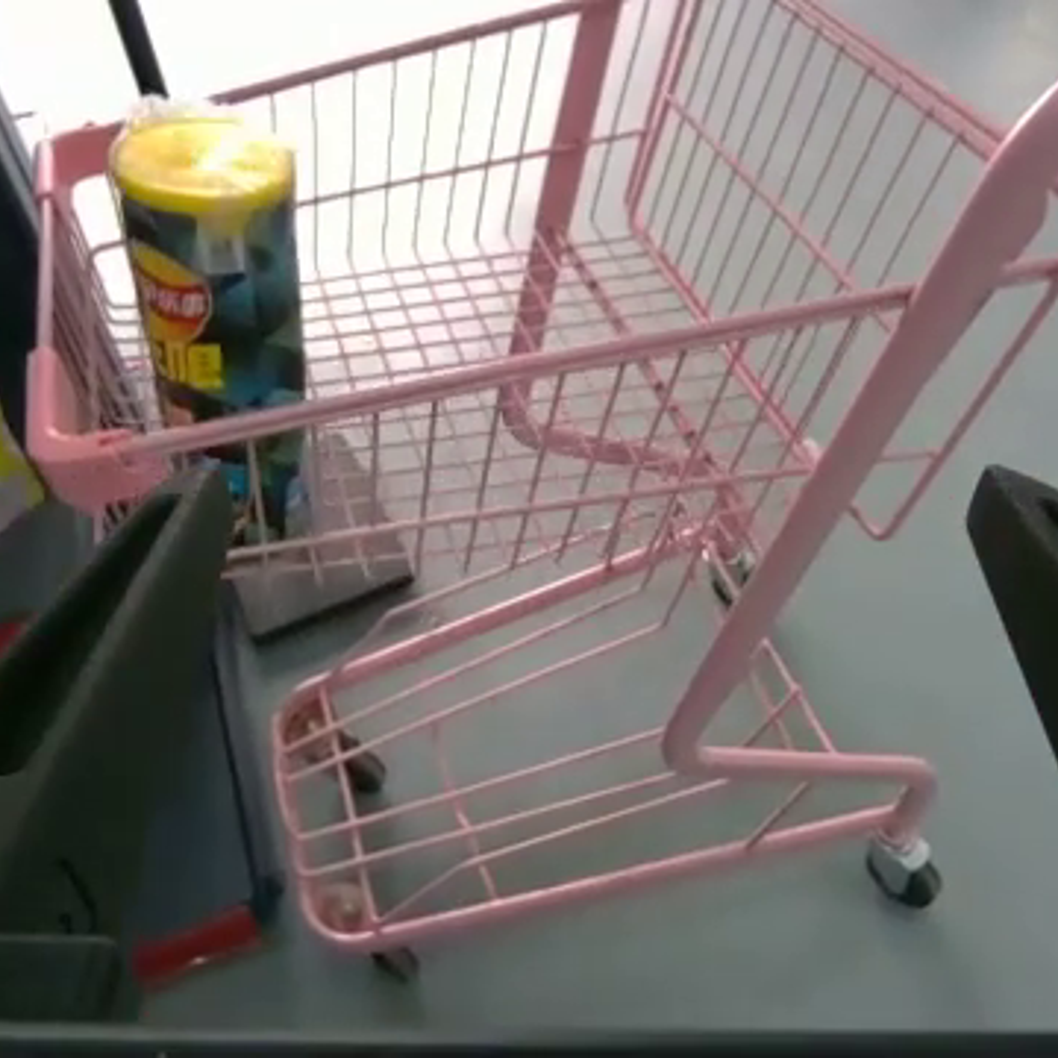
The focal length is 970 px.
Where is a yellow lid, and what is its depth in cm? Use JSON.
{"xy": [195, 163], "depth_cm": 36.0}
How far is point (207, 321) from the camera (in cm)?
38.8
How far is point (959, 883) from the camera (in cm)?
101.6
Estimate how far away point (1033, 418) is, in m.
1.480
